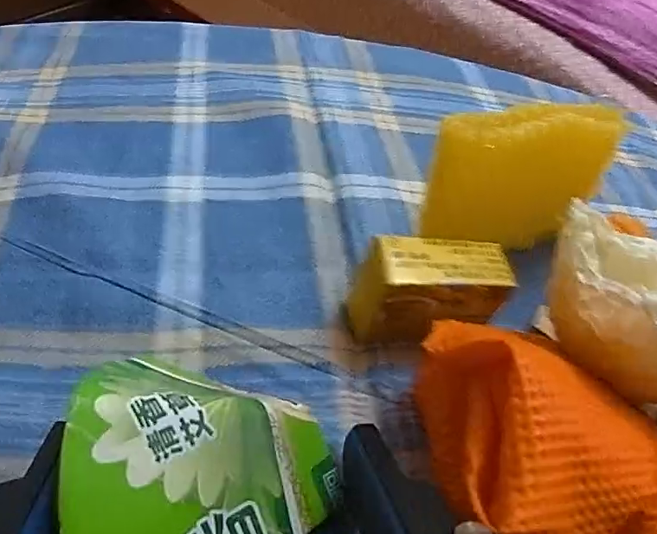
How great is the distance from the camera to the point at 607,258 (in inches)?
4.74

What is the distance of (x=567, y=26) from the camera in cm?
67.3

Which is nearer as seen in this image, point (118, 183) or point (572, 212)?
point (572, 212)

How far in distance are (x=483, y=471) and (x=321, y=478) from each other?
0.039m

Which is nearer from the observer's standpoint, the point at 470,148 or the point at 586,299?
the point at 586,299

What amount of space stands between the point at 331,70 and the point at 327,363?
166 millimetres

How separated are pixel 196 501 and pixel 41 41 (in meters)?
0.255

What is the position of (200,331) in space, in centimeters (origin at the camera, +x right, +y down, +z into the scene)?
(-3.5, 1.8, 14.2)

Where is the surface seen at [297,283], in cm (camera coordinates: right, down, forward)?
(-0.9, 0.5, 16.0)

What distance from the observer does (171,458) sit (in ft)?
0.297

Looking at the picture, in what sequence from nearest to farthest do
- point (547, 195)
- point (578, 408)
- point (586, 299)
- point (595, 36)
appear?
point (578, 408)
point (586, 299)
point (547, 195)
point (595, 36)

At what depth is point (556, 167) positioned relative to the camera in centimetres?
16.0

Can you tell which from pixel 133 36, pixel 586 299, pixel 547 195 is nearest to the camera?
pixel 586 299

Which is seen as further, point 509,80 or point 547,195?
point 509,80

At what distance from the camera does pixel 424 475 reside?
0.127 meters

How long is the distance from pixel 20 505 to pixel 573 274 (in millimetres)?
128

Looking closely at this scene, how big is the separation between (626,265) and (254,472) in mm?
100

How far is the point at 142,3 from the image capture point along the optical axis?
131.3cm

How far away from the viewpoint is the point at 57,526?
8.1 cm

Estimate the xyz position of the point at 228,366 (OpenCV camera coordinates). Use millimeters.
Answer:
(-26, 26, 138)

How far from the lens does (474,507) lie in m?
0.087

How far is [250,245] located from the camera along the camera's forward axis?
167 millimetres

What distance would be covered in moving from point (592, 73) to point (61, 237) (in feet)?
2.363
